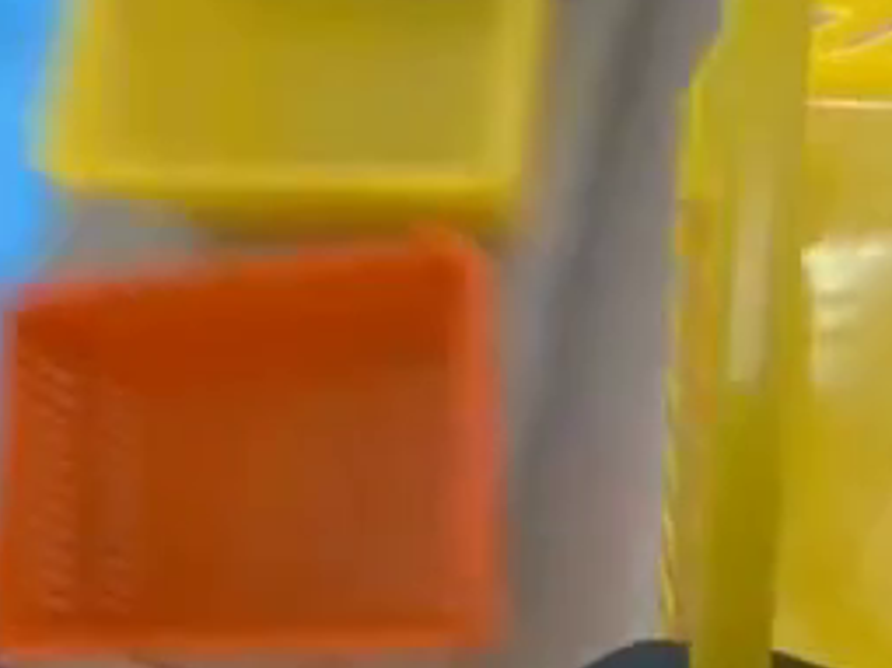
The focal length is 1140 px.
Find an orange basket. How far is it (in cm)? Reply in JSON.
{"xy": [246, 403], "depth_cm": 39.4}
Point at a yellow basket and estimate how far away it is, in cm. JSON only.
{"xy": [309, 5], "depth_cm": 40.1}
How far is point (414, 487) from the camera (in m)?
0.377
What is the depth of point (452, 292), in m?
0.339
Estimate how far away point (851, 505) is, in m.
0.167
